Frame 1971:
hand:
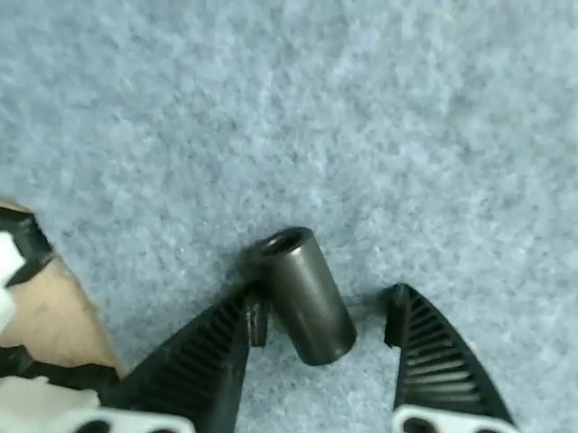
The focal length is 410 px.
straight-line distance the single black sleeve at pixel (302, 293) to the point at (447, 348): 3.6 cm
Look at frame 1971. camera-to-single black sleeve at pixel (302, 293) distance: 10.1 cm
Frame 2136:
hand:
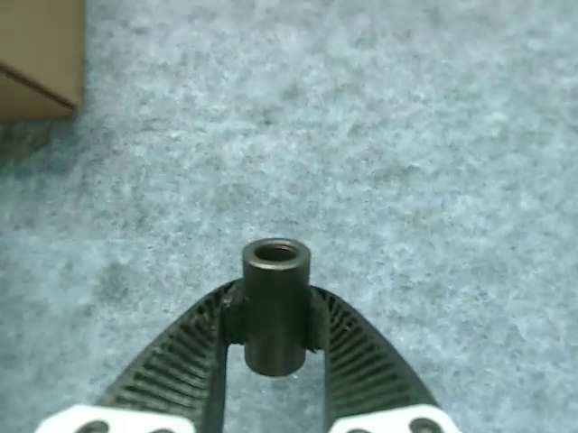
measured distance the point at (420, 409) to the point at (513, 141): 10.4 cm
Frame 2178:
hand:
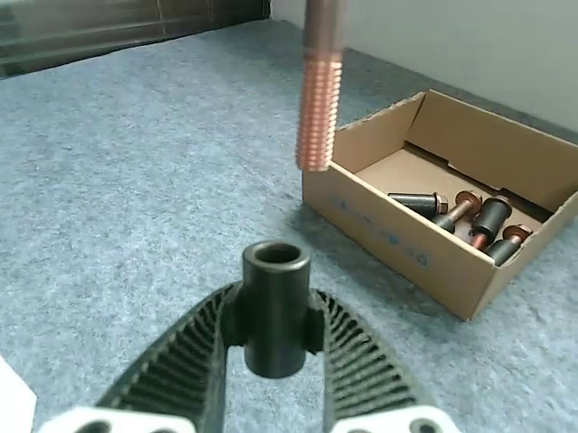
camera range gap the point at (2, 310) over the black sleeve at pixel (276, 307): 14.0 cm
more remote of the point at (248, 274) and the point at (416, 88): the point at (416, 88)
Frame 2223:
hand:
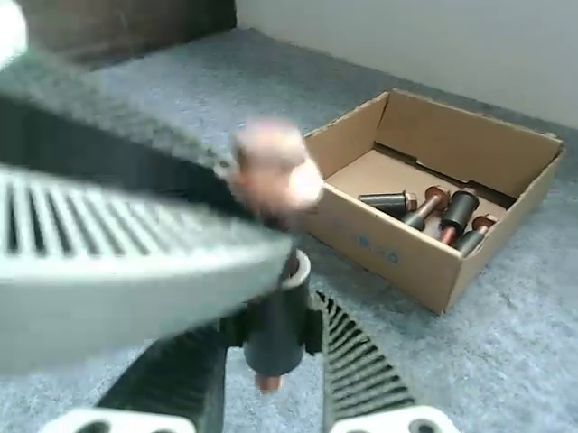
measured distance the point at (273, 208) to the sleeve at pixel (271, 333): 4.1 cm
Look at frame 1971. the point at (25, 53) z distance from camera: 9.6 cm
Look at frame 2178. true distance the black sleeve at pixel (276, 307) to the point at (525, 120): 43.0 cm
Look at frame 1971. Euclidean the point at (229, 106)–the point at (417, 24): 4.8 cm
